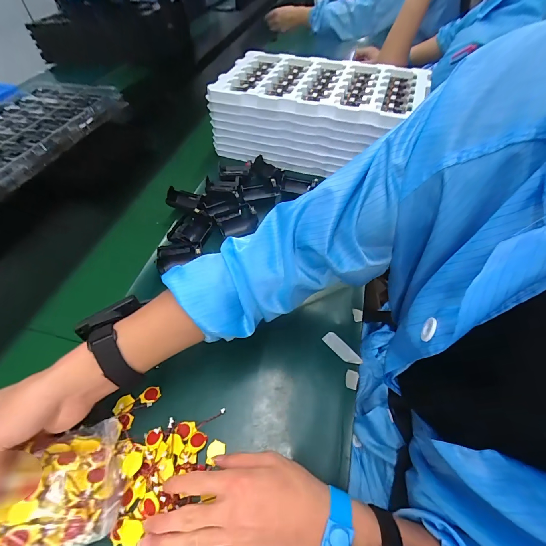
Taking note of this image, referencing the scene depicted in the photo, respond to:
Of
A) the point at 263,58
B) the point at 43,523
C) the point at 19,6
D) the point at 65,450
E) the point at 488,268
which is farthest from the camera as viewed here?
the point at 19,6

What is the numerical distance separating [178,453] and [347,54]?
49.95 inches

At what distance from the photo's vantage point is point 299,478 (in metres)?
0.284

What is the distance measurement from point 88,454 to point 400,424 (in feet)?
1.257

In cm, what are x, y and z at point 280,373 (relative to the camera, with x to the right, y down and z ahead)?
(1.0, 13.4, 39.2)

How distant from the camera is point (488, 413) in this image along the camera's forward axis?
1.173ft

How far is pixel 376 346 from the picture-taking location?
1.599 feet

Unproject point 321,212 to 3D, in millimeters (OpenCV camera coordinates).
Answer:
(44, -55, 269)

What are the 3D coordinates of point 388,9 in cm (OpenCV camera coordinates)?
(34.0, -77.8, 86.9)

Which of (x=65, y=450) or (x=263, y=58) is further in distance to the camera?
(x=263, y=58)

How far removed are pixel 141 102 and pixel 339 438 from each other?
106.6 centimetres

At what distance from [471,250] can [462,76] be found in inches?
4.82

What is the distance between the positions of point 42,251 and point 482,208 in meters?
0.796

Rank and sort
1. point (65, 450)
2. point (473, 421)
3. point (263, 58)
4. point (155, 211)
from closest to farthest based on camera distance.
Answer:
point (65, 450) → point (473, 421) → point (155, 211) → point (263, 58)

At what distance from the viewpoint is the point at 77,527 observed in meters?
0.253

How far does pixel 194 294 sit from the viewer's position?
0.303 metres

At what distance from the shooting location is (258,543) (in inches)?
10.11

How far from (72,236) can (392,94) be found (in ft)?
2.440

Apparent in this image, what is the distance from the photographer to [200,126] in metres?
0.693

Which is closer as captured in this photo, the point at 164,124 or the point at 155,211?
the point at 155,211

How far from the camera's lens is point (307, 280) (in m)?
0.311

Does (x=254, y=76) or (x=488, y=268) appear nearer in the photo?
(x=488, y=268)

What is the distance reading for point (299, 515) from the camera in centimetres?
26.3
